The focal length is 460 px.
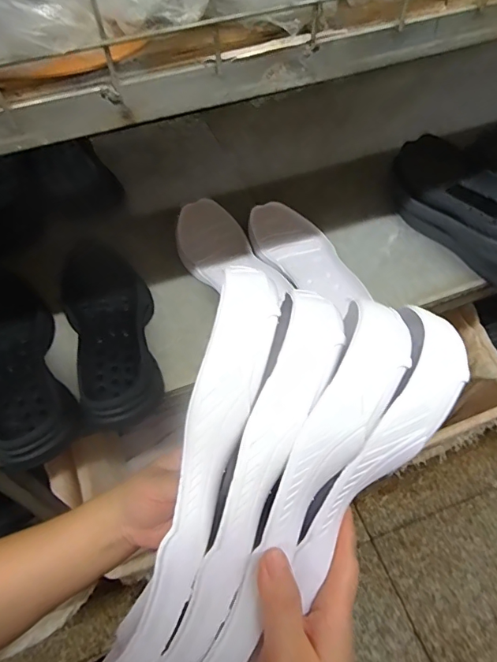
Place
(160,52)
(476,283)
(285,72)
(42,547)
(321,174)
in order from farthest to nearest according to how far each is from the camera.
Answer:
(321,174) > (476,283) > (42,547) > (285,72) > (160,52)

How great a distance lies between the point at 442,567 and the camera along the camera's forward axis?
1286 millimetres

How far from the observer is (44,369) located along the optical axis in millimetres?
594

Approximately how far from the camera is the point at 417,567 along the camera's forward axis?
1.287 meters

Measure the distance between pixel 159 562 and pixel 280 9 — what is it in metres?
0.343

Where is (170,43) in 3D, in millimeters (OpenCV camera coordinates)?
(-49, -180, 287)

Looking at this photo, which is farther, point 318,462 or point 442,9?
point 442,9

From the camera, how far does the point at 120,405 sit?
53.2 centimetres

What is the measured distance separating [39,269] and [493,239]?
715 mm

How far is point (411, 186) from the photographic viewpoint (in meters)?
0.775

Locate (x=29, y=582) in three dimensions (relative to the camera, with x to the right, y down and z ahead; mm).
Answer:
(-173, 198, 362)

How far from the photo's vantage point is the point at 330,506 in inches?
10.97

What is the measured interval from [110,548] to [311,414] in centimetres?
23.4

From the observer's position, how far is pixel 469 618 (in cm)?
119.3

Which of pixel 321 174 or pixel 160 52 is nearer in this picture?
pixel 160 52

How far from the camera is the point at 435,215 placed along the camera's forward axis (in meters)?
0.682

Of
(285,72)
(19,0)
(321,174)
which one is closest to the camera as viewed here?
(19,0)

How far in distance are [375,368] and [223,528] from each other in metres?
0.127

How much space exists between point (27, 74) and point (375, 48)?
0.236 m

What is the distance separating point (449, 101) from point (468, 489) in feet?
3.570

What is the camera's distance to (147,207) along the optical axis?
834mm

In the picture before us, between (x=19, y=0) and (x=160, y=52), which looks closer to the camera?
(x=19, y=0)

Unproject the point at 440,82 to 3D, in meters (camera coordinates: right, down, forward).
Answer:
(0.403, -0.523, 0.966)
